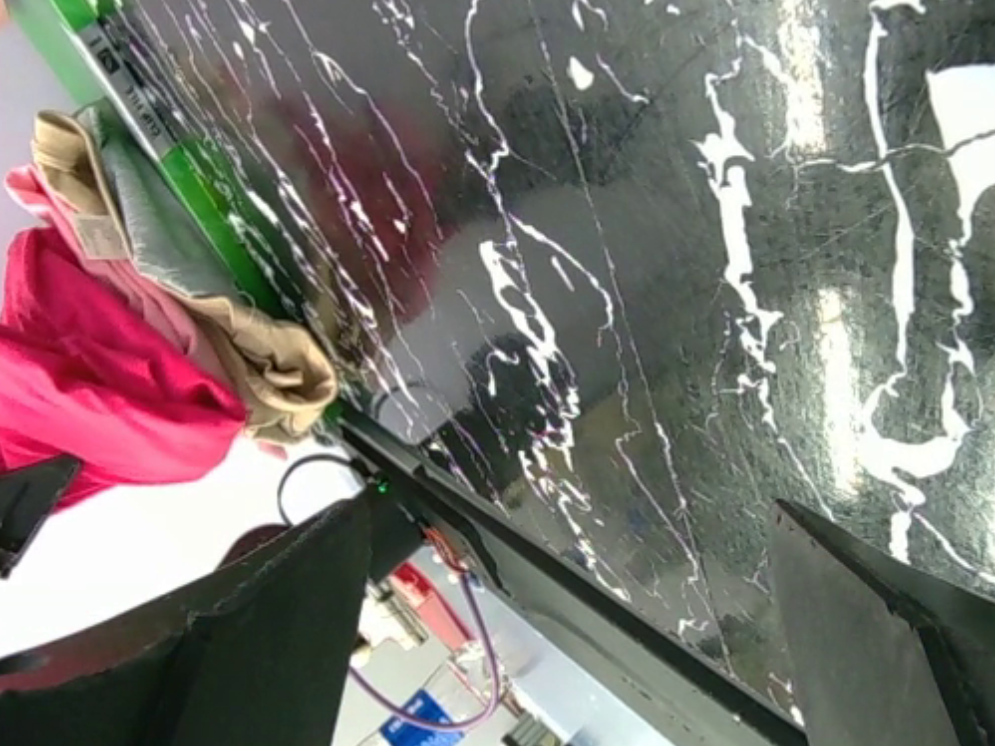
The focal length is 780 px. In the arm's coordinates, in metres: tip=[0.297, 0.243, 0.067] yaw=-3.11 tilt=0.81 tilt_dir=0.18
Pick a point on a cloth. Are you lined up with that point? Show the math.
Cloth: at (70, 373)
Going straight down, the gripper lands at: (755, 346)
Gap right in the picture ≈ -0.362 m
Gap up in the picture ≈ -0.235 m
Picture right, in the arm's axes = (cos(yaw), sin(yaw)) = (cos(-3.11), sin(-3.11)) = (-1.000, -0.032)
Picture up, in the arm's axes = (-sin(yaw), cos(yaw)) = (0.032, -1.000)
Move = gap right · picture right + gap up · picture up = -0.362 · (-1.000, -0.032) + (-0.235) · (0.032, -1.000) = (0.354, 0.247) m
Goal = tip + move = (0.297, 0.243) + (0.354, 0.247) = (0.651, 0.490) m
Length of the move = √(0.354² + 0.247²) = 0.432 m
Lined up (within 0.02 m)? 0.432 ≥ 0.02, so no
